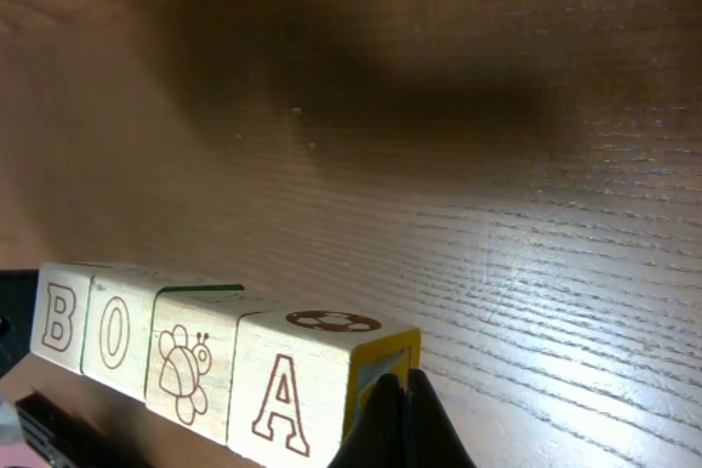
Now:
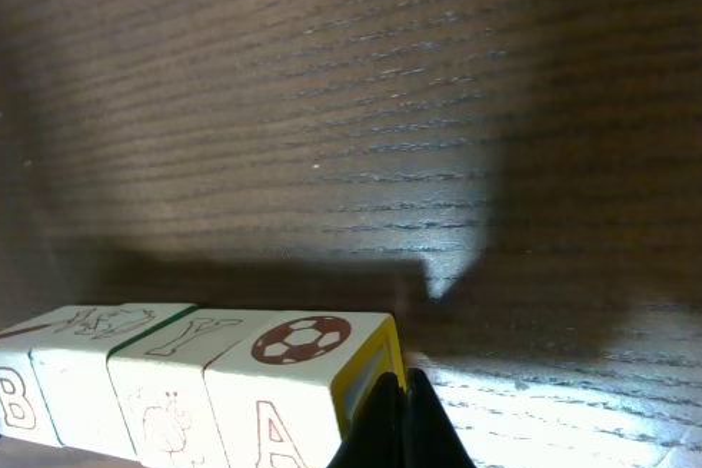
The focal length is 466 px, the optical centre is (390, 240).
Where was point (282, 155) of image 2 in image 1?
[518, 180]
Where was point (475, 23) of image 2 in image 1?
[674, 133]
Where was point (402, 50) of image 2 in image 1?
[620, 137]
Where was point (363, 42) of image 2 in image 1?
[595, 126]
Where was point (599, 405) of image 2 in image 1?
[698, 368]
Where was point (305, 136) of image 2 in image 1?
[538, 172]
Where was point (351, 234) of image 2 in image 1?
[554, 237]
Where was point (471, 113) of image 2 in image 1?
[657, 183]
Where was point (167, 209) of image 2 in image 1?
[418, 196]
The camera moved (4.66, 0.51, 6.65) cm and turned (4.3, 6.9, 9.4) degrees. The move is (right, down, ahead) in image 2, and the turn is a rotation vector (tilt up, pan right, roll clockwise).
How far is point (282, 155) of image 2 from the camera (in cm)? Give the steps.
In image 1: (518, 180)
Lens distortion: small
Without the rotation = (518, 180) rotated by (-4.3, -6.9, -9.4) degrees = (451, 201)
Disparity in x = 451 - 282 = 169 px
Pixels from centre = 451 - 390 = 61 px
Depth = (focal length * move right - pixels from centre * move ahead) / disparity = (466 * 4.66 - 61 * 6.65) / 169 = (2171.56 - 405.65) / 169 = 1765.91 / 169 = 10.4 cm
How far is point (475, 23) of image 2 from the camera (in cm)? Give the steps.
In image 1: (674, 133)
Lens distortion: small
Without the rotation = (674, 133) rotated by (-4.3, -6.9, -9.4) degrees = (582, 137)
Disparity in y = 137 - 23 = 114 px
Pixels from centre = 137 - 240 = -103 px
Depth = (focal length * move down - pixels from centre * move ahead) / disparity = (466 * 0.51 - (-103) * 6.65) / 114 = (237.66 - (-684.95)) / 114 = 922.61 / 114 = 8.1 cm
